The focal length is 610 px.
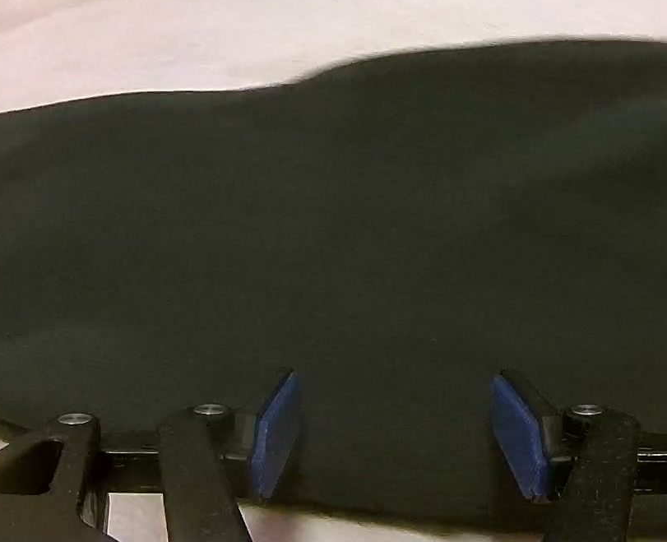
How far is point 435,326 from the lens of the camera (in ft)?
0.646

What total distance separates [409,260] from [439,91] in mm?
84

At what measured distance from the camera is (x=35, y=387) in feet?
0.629

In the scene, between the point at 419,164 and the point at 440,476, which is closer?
the point at 440,476

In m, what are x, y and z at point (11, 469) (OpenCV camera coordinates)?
(-0.048, 0.029, 0.080)

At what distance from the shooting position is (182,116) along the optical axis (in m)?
0.270

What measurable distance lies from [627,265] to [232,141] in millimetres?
165

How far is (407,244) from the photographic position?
21.7 centimetres

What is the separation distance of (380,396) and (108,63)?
10.57 inches

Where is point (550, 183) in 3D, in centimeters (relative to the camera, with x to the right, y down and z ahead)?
(8.1, -3.2, 22.0)

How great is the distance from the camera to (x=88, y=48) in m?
0.353

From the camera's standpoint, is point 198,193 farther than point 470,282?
Yes

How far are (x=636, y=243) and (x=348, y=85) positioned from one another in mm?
137

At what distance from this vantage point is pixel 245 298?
0.213 metres

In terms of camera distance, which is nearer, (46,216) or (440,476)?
(440,476)

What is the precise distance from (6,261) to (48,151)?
0.062 meters

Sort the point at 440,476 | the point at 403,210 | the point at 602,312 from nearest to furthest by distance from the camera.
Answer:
the point at 440,476 < the point at 602,312 < the point at 403,210

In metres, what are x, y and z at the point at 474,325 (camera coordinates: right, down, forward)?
(0.045, 0.018, 0.195)

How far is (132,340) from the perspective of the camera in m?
0.207

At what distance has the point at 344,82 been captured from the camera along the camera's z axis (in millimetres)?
262

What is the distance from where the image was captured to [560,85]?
24.2 centimetres

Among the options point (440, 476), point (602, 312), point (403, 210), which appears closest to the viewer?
point (440, 476)

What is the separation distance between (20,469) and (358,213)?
16.4 cm
